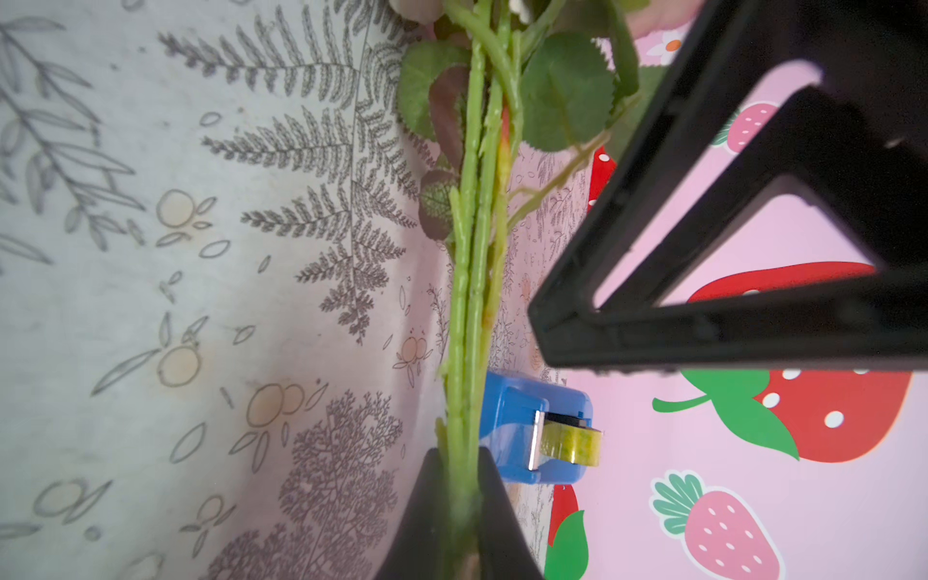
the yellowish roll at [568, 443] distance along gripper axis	68 mm
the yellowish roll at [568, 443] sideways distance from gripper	right: 63 mm
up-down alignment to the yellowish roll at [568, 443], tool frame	down: 73 mm
